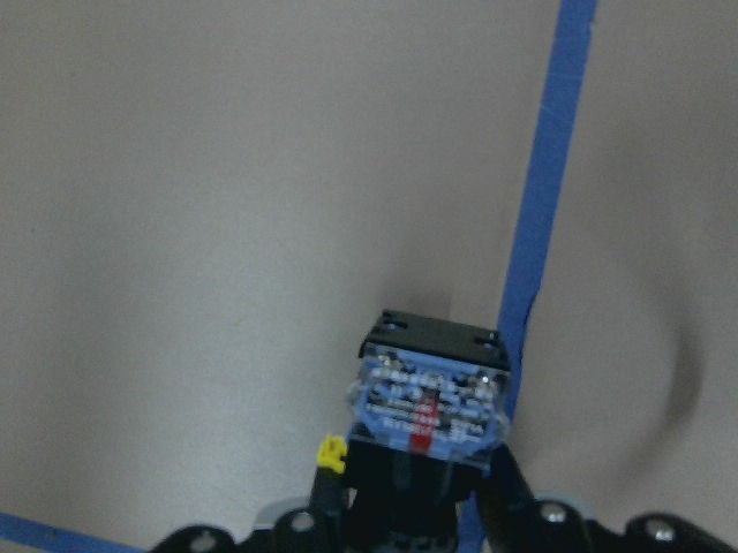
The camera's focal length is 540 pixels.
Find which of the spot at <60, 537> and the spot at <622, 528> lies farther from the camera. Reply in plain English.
The spot at <60, 537> lies farther out.
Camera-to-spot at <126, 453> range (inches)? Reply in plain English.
Estimated at 7.1 inches.
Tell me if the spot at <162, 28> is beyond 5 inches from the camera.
Yep.
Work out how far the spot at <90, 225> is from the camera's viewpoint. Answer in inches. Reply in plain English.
The spot at <90, 225> sits about 7.0 inches away.
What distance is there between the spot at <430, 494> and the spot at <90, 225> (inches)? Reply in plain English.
About 5.4 inches.
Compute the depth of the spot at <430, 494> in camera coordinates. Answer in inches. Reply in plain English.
It's 5.2 inches away.
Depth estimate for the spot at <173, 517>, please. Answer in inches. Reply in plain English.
I'd say 7.1 inches.
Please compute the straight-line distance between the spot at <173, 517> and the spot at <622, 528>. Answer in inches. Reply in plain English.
Best guess: 5.6 inches.
